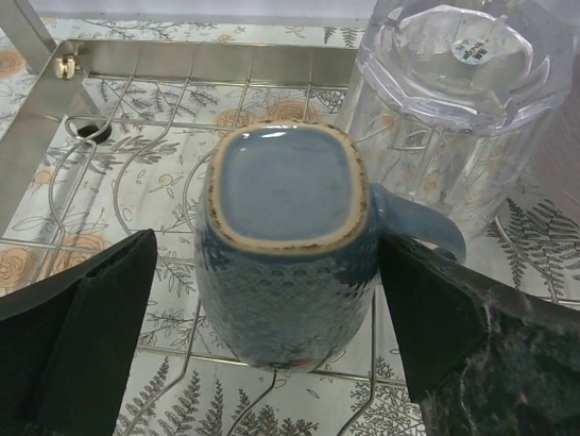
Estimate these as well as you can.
> How close are the fingertips to the floral cloth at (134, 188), distance-wise, in metres?
The Euclidean distance from the gripper fingertips to the floral cloth is 0.158 metres.
> Distance of the grey-blue cup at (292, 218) from the gripper fingertips, in metres?
Measured at the fingertips, my distance to the grey-blue cup is 0.048 metres.
